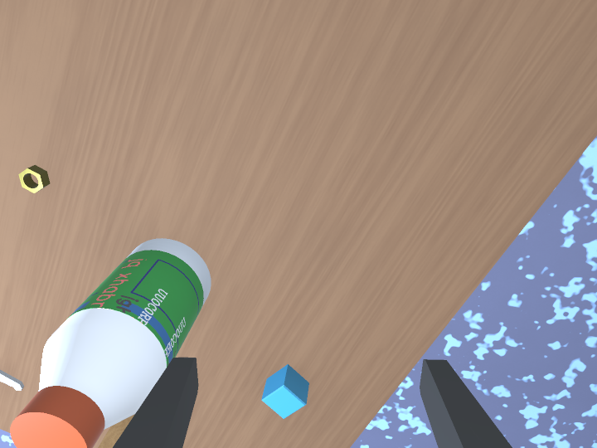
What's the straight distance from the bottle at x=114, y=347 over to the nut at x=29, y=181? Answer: I'd say 128 mm.
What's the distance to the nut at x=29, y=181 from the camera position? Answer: Close to 260 mm.
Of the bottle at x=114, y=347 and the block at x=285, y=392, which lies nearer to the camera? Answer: It's the bottle.
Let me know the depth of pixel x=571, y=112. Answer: Approximately 215 mm.
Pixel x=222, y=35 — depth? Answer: Its depth is about 219 mm.
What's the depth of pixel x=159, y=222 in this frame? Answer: Somewhere near 265 mm.
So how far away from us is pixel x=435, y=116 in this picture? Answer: Around 222 mm.
